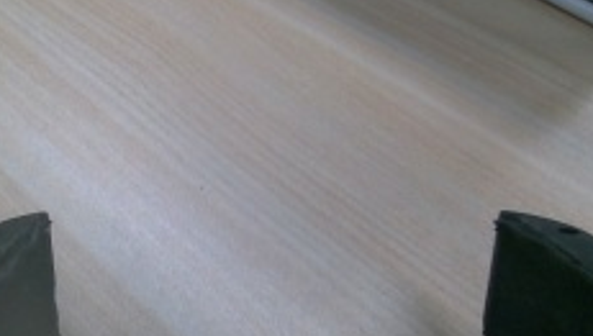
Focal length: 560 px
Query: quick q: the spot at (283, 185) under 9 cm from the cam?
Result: No
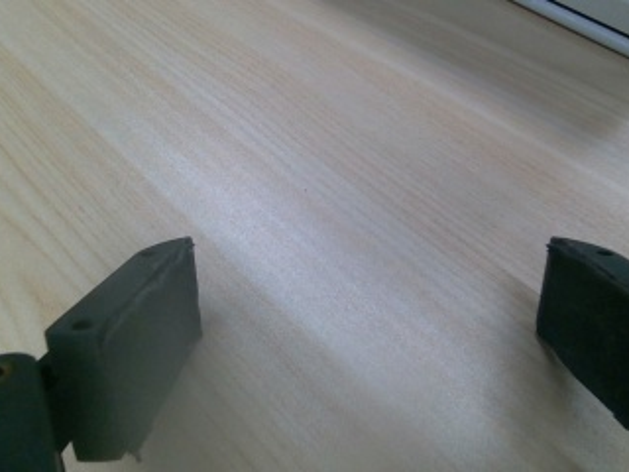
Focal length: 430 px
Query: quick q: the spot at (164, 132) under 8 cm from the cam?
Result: No
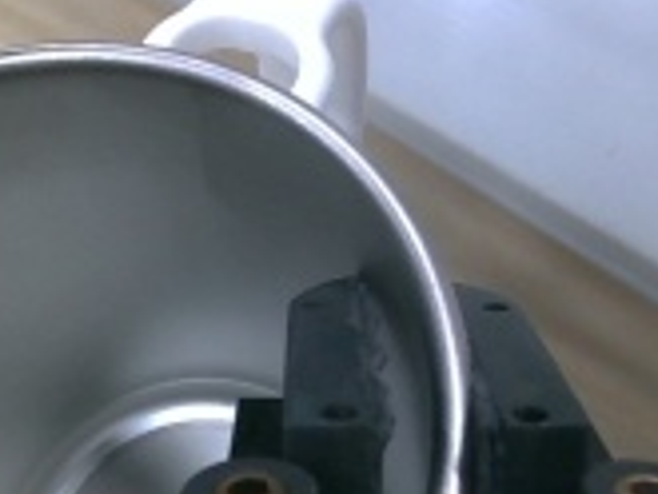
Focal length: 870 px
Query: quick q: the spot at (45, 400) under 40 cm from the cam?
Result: Yes
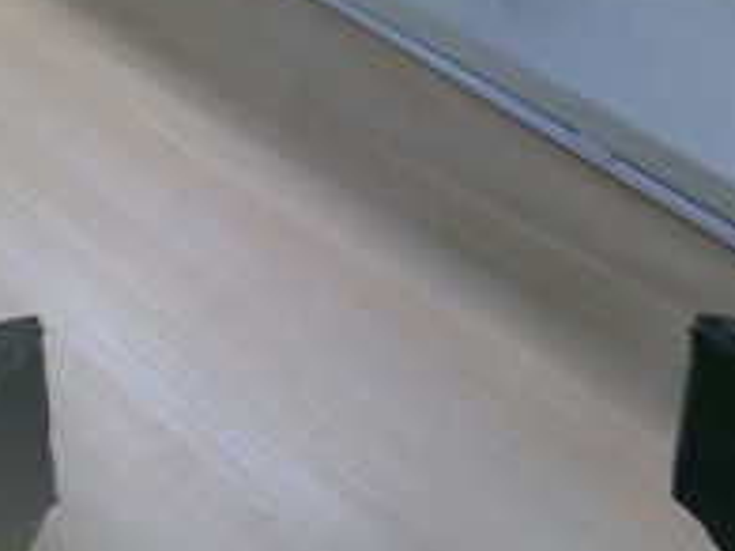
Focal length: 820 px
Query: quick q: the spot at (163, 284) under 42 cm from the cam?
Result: Yes
